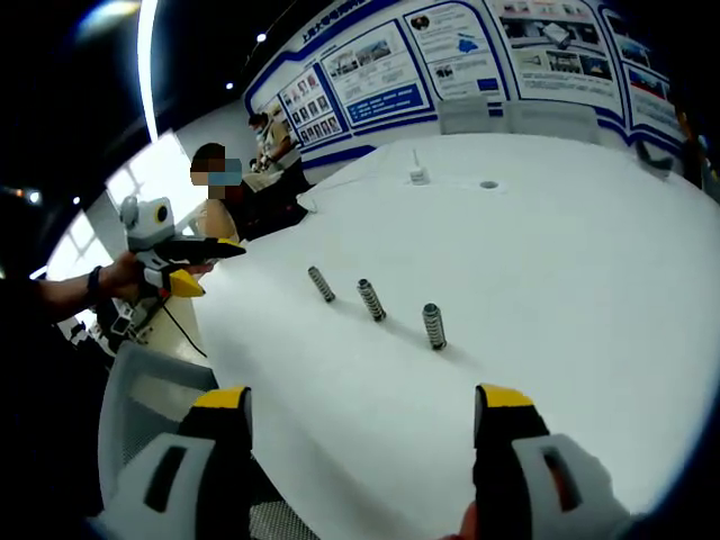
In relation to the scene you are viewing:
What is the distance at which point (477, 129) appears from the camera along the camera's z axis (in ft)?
4.661

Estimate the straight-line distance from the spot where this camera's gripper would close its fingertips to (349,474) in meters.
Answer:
0.110

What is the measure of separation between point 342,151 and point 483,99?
2.090 metres

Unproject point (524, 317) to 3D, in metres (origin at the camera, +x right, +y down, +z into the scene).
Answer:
(0.164, 0.040, 0.199)

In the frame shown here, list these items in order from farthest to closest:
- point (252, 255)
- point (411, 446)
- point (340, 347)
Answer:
1. point (252, 255)
2. point (340, 347)
3. point (411, 446)

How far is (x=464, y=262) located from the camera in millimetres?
291

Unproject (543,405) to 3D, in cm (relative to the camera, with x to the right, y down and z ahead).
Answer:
(14.9, 10.5, 13.2)

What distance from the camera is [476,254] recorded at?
0.292 metres

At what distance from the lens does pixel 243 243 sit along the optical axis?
71.4cm

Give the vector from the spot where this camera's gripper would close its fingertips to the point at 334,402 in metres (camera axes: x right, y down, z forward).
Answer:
(-0.033, 0.062, 0.087)

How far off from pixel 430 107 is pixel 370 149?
1.028 m

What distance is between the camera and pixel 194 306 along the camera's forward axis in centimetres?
51.8

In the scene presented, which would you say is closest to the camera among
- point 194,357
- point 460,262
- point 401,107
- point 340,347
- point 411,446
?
point 411,446

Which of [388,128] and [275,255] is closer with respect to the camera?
[275,255]

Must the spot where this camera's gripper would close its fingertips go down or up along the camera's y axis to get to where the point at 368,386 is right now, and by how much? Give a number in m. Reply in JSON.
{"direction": "down", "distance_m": 0.044}

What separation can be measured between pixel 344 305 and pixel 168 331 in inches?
126.90

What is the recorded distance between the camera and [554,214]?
28.6 centimetres

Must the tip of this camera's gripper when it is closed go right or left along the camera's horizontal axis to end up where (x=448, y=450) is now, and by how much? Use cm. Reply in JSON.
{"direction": "right", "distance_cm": 6.3}

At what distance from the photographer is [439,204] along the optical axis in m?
0.427

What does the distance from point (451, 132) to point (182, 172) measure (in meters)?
4.221

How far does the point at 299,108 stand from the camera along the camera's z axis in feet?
8.885

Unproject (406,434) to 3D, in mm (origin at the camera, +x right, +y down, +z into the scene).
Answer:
(36, 131, 166)

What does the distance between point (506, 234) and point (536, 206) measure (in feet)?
0.361

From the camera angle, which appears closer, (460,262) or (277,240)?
(460,262)

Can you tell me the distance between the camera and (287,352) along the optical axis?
11.22 inches

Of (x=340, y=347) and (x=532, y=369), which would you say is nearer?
(x=532, y=369)

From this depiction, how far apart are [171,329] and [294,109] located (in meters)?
3.527
